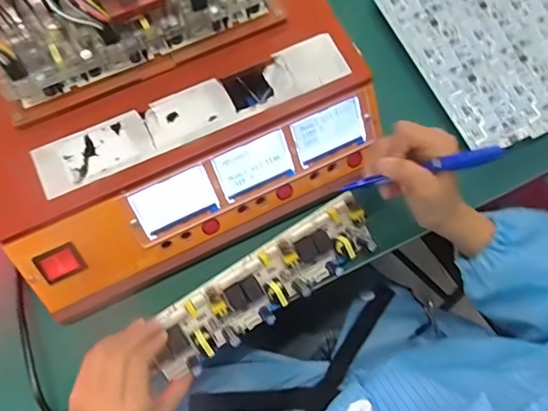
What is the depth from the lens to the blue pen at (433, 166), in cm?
40.0
